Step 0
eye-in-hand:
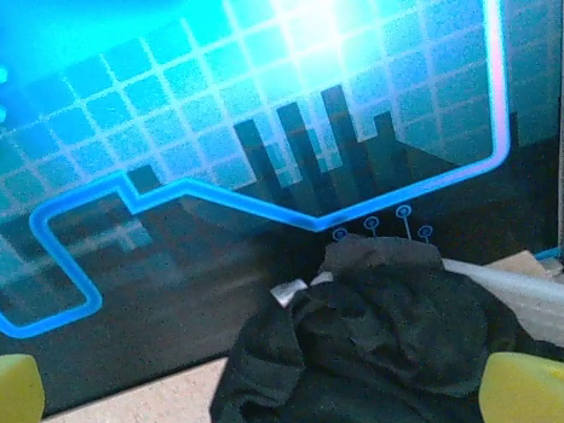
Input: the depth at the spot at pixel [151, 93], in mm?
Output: 397 mm
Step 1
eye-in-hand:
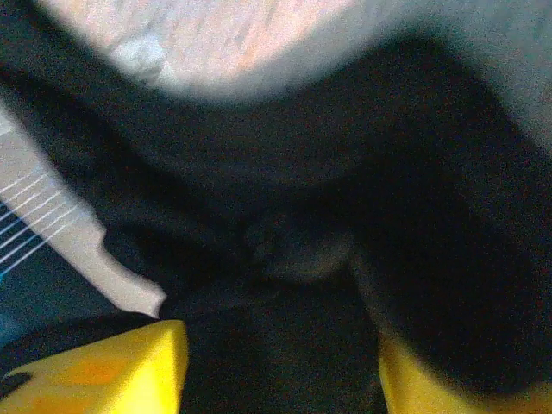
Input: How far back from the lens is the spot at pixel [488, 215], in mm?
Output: 74 mm
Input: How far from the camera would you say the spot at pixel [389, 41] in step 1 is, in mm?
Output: 64 mm
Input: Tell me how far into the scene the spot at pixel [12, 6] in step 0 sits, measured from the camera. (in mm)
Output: 338 mm
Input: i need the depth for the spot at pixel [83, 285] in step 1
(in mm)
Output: 646 mm
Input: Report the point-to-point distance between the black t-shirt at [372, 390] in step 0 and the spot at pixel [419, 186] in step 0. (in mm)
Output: 219 mm
